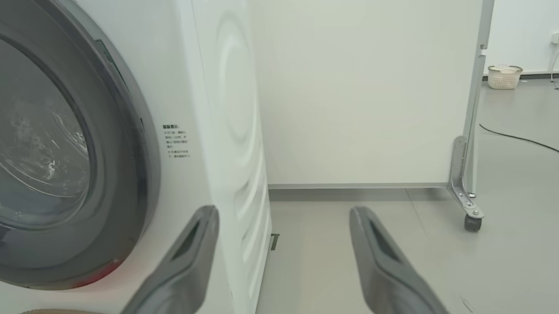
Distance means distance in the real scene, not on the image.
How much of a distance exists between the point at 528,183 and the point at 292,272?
964mm

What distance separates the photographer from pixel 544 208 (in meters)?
1.05

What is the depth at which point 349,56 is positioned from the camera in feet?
3.37

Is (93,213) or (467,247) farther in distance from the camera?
(467,247)

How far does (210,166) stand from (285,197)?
87.6 centimetres

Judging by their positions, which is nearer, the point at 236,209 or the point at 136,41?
the point at 136,41

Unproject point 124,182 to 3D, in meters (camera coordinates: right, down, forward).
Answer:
(-0.211, 0.034, 0.445)

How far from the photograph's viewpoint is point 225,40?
61.3 centimetres

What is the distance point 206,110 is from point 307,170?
72.8 cm

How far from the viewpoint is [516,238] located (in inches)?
35.97

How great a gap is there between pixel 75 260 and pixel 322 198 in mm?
949

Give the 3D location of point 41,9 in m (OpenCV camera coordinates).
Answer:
(-0.255, -0.157, 0.369)

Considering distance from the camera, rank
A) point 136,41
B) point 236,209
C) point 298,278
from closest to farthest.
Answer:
point 136,41 < point 236,209 < point 298,278

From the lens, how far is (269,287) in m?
0.83

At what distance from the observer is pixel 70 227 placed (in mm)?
495

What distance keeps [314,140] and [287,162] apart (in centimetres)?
12.0

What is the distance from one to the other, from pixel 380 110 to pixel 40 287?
0.97 metres

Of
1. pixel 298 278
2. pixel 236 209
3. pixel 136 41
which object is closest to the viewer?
pixel 136 41

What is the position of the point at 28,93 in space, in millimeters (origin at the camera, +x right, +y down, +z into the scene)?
(-363, -92, 483)

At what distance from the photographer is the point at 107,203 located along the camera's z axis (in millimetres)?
464

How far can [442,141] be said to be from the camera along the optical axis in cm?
108.3

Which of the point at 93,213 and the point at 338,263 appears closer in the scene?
the point at 93,213

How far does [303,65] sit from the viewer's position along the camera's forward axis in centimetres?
105.2
